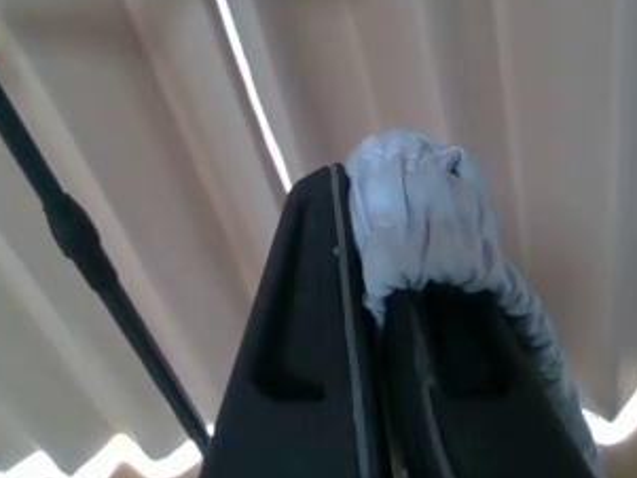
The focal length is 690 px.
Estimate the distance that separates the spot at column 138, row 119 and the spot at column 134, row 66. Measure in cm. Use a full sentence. The actual distance between the spot at column 138, row 119 and the spot at column 134, row 66 is close to 6.8cm.
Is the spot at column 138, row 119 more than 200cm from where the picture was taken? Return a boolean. false
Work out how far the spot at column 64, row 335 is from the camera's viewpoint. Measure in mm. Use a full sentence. The spot at column 64, row 335 has a depth from the camera of 1118mm.
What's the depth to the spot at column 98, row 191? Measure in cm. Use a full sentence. Measured from the camera, the spot at column 98, row 191 is 86.3cm away.
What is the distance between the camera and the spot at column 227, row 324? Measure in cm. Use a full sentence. In this image, the depth of the spot at column 227, row 324 is roughly 111.0cm.
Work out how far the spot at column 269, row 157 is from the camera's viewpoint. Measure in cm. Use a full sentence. Looking through the camera, the spot at column 269, row 157 is about 84.1cm away.
